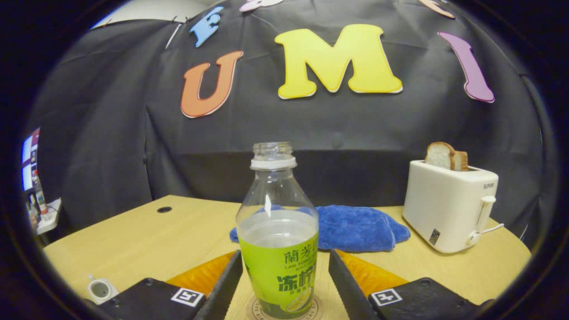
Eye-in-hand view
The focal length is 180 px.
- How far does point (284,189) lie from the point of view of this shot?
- Looking through the camera, point (284,189) is about 11.7 cm away.
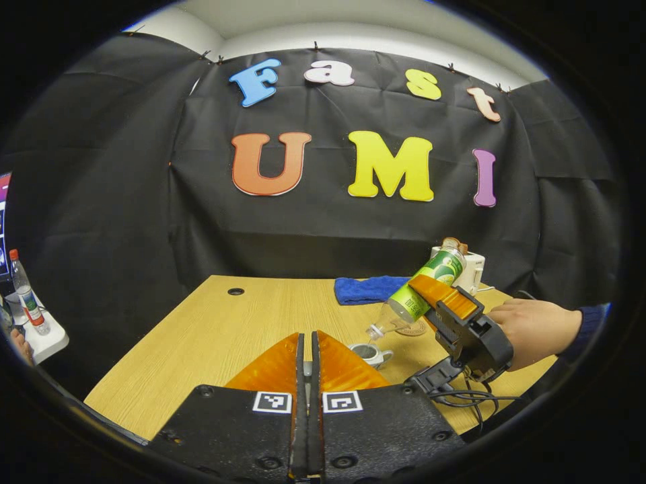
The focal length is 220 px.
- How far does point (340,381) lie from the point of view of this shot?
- Looking through the camera, point (340,381) is about 8.1 cm away.
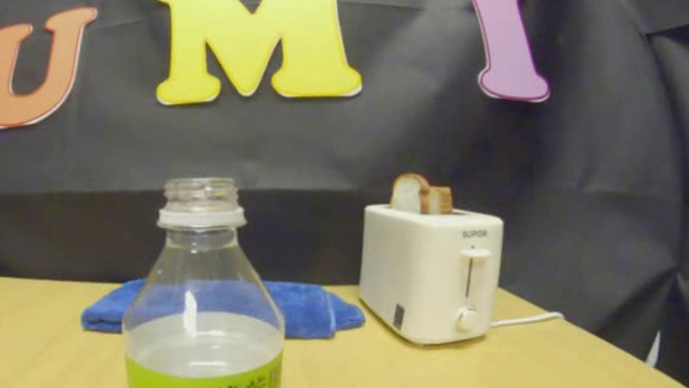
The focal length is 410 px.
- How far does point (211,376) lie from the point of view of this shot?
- Looking through the camera, point (211,376) is about 11.2 cm away.
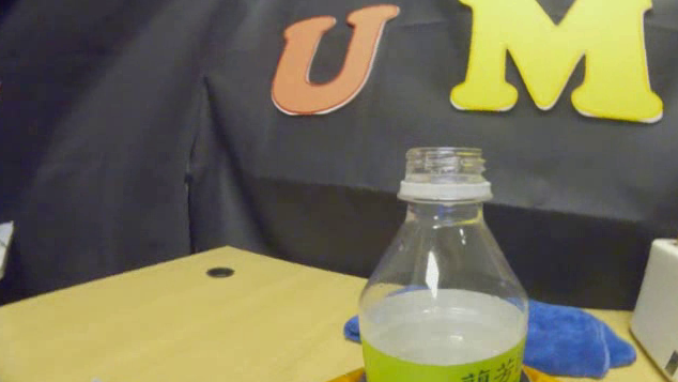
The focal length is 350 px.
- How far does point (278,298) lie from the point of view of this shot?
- Looking through the camera, point (278,298) is about 54.0 cm away.
